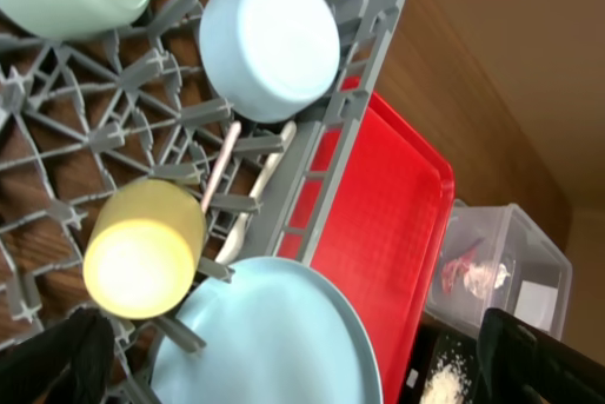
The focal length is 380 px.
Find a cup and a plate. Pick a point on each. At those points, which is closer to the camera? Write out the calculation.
Cup: at (144, 263), depth ≈ 20.3 cm
Plate: at (273, 335), depth ≈ 28.3 cm
Compare the depths: 20.3 < 28.3
Answer: cup
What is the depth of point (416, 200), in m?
0.553
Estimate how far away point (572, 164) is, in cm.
81.4
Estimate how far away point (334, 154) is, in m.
0.325
